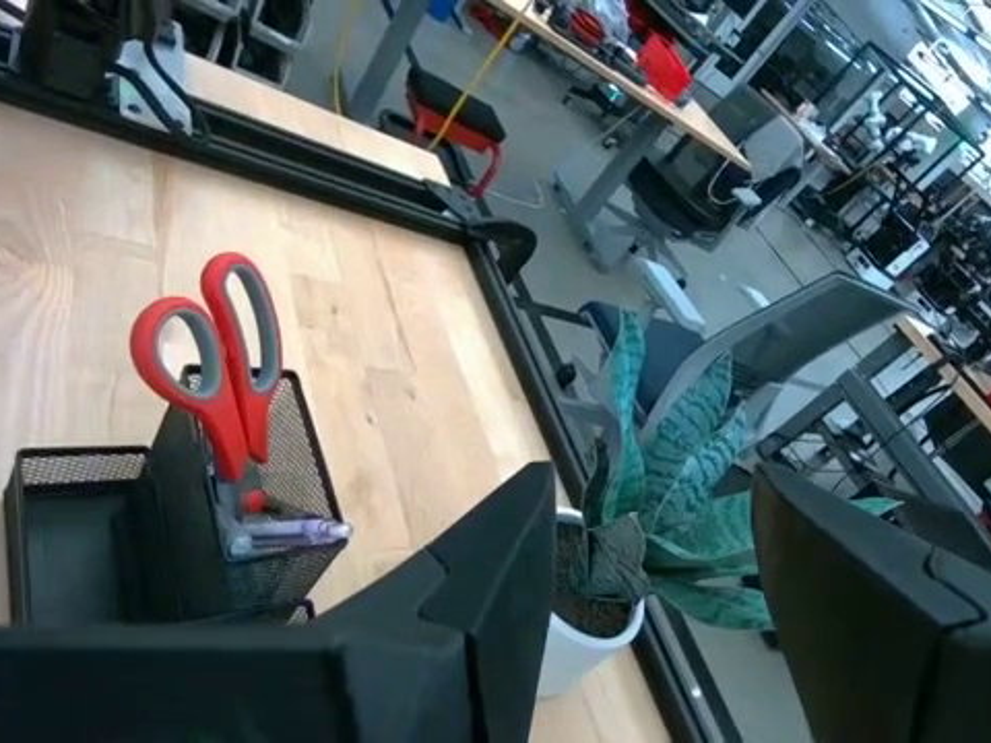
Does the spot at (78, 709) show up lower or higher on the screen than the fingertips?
lower
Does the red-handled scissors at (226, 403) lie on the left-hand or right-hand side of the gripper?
left
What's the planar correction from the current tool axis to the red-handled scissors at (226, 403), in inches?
left 6.7 / down 2.3
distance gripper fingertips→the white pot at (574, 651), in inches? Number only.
12.1
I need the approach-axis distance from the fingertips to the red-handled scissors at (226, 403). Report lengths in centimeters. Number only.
17.4
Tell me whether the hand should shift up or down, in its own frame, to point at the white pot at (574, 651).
down
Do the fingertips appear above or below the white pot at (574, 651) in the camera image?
above
